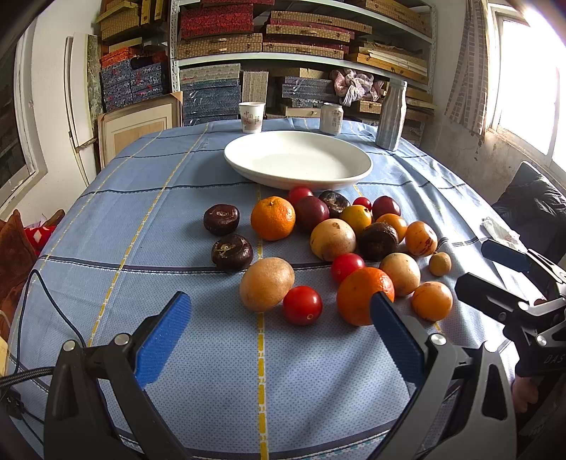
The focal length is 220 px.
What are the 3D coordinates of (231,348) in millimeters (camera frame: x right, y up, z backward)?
(-36, -86, -143)

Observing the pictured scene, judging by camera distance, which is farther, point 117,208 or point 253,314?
point 117,208

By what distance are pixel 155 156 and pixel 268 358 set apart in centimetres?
48.1

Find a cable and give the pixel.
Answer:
(55, 305)

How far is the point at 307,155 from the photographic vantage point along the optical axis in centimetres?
41.9

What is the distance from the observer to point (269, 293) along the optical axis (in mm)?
150

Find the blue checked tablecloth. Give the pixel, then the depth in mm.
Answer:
(212, 354), 137 mm

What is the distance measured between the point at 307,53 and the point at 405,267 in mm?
1438

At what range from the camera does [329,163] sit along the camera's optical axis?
1.285ft

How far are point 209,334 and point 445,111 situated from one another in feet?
6.29

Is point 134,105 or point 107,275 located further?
point 134,105

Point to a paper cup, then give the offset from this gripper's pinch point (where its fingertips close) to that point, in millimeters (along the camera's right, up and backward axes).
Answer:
(250, 117), offset (-76, 341, -386)

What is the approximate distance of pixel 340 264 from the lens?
184 millimetres

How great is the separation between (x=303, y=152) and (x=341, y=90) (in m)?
1.11

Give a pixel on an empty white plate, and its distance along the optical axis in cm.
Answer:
[298, 158], 40.1 cm

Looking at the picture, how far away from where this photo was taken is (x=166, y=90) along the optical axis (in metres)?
1.07

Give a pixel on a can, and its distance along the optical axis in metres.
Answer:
[331, 119], 0.541 metres

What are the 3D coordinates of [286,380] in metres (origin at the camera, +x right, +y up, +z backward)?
(0.004, -0.099, -0.122)

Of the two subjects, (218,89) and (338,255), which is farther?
(218,89)

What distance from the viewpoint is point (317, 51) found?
1.01 m

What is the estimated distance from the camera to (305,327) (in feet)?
0.52

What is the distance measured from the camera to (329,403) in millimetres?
106

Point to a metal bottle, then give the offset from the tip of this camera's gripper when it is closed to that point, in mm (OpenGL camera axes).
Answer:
(391, 115), offset (301, 354, -339)
